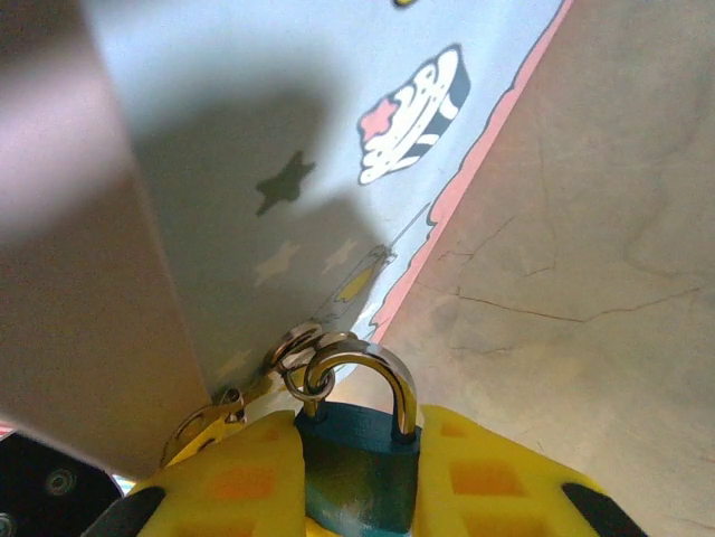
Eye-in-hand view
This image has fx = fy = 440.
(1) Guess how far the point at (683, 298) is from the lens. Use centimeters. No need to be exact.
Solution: 7
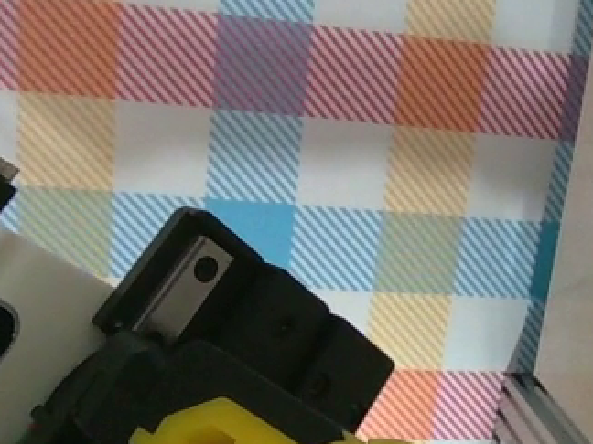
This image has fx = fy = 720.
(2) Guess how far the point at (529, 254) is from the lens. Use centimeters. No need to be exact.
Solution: 75
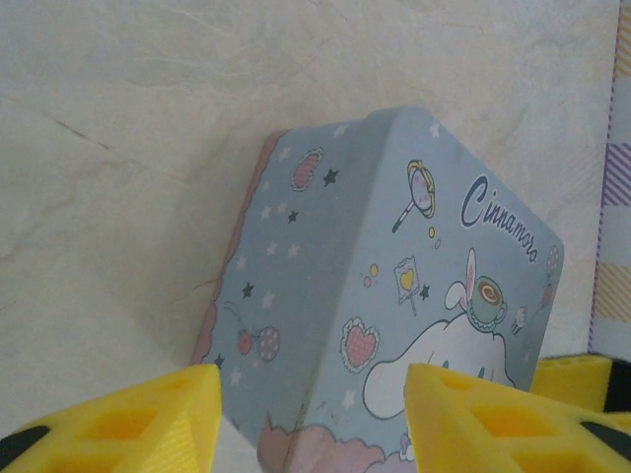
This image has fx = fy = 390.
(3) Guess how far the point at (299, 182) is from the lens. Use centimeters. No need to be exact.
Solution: 15
